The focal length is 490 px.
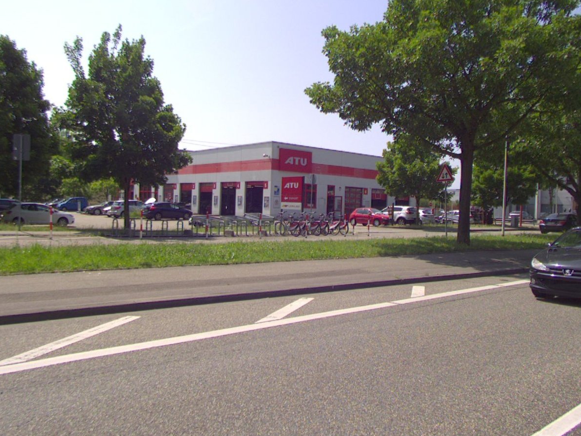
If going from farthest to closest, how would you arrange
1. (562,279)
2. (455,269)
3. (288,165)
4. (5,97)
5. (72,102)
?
1. (288,165)
2. (5,97)
3. (72,102)
4. (455,269)
5. (562,279)

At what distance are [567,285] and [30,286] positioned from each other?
30.5ft

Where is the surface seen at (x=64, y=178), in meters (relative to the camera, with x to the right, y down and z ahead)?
(-9.87, -1.65, 20.90)

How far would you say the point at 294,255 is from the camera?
521 inches

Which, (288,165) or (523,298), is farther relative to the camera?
(288,165)

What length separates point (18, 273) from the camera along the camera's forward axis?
924 centimetres

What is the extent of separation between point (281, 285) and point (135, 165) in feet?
46.5

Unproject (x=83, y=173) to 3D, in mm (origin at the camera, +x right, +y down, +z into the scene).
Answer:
(-8627, -1769, 19977)

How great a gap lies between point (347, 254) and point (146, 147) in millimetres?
12550

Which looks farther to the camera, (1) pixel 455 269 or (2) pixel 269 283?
(1) pixel 455 269

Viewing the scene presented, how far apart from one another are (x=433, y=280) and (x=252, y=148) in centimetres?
3712

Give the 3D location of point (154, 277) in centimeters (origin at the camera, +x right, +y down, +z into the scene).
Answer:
(-269, 112, 951)

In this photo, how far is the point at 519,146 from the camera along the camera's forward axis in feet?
75.8

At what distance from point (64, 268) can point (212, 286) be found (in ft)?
10.7

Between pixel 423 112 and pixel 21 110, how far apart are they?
19206mm

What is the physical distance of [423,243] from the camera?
17200 mm

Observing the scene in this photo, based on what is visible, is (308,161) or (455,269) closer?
(455,269)

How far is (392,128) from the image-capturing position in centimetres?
1857

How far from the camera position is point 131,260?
10868 millimetres

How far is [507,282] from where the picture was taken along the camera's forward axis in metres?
11.3

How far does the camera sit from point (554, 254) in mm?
9196

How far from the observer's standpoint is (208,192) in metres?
58.0

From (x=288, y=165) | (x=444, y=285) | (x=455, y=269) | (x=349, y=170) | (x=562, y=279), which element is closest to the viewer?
(x=562, y=279)
